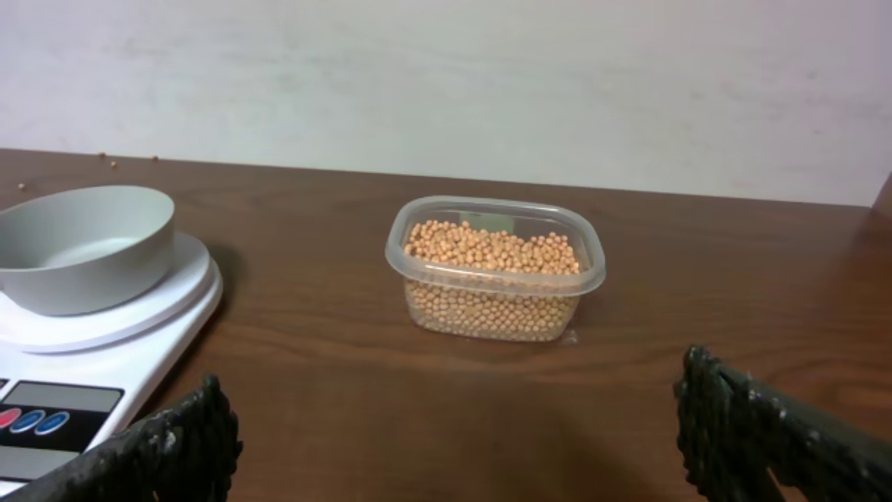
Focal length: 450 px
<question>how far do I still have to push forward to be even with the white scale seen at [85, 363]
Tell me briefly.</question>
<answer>Estimated 15.4 centimeters.</answer>
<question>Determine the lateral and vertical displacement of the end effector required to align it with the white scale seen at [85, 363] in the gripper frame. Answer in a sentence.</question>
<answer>You'd move 22.6 centimeters to the left and 11.2 centimeters down.</answer>
